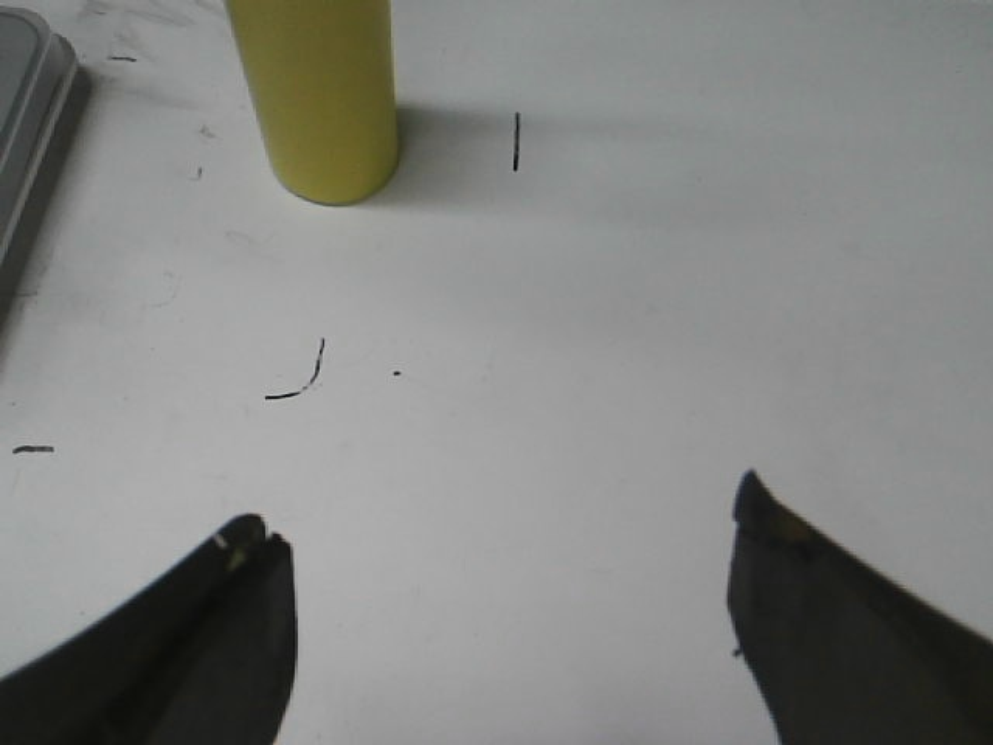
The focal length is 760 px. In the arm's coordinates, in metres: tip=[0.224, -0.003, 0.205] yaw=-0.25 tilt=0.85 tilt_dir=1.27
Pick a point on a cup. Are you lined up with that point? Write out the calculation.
Cup: pixel (315, 55)
Going straight down, the gripper lands at: (483, 682)
Offset right in the image ≈ -0.064 m
Offset up in the image ≈ 0.209 m
Image right, in the arm's axes = (cos(yaw), sin(yaw)) = (cos(-0.25), sin(-0.25)) = (0.969, -0.247)
Image up, in the arm's axes = (-sin(yaw), cos(yaw)) = (0.247, 0.969)
Move = offset right × image right + offset up × image up = -0.064 × (0.969, -0.247) + 0.209 × (0.247, 0.969) = (-0.010, 0.218) m
New position = tip + move = (0.224, -0.003) + (-0.010, 0.218) = (0.214, 0.215) m
Length of the move = √((-0.010)² + 0.218²) = 0.218 m
Lined up (within 0.02 m)? 0.218 ≥ 0.02, so no
